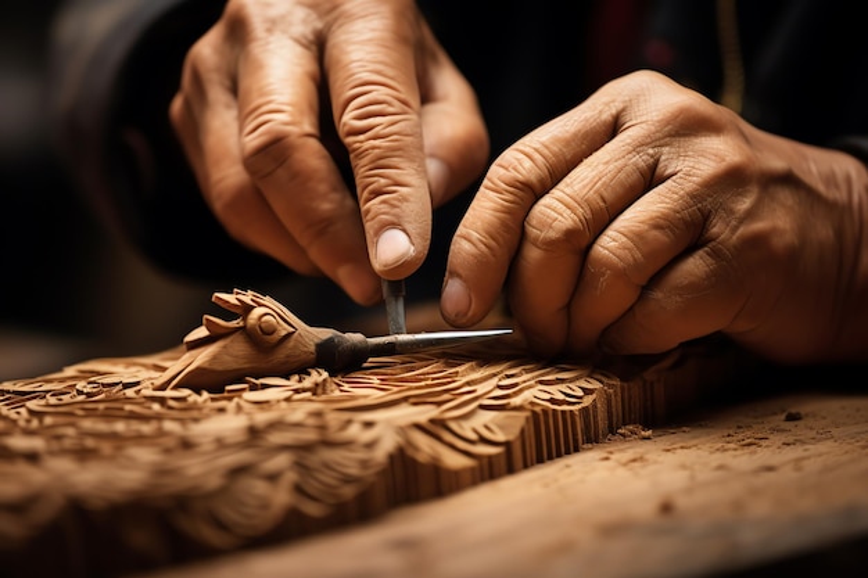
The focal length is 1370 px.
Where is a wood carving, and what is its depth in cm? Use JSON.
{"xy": [244, 344], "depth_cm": 32.4}
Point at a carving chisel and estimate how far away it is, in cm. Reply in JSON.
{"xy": [394, 305], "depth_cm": 36.2}
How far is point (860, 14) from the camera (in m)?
0.466
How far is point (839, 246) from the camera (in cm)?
37.7
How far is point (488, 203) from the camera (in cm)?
34.8
